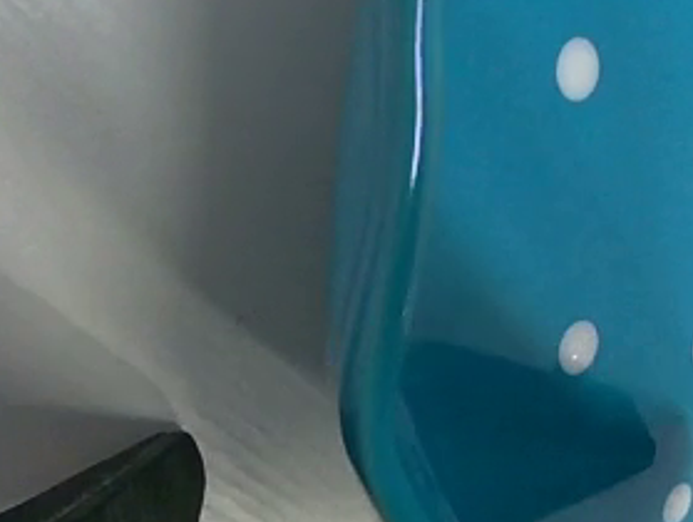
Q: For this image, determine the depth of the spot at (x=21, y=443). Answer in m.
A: approx. 0.140 meters
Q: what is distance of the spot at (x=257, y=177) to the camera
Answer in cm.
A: approx. 14.4 centimeters
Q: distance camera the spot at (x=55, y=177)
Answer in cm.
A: approx. 13.1 centimeters
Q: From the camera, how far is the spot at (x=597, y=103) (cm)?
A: approx. 15.5 centimeters
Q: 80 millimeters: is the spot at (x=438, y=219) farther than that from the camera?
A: yep
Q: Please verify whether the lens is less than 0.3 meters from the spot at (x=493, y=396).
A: yep
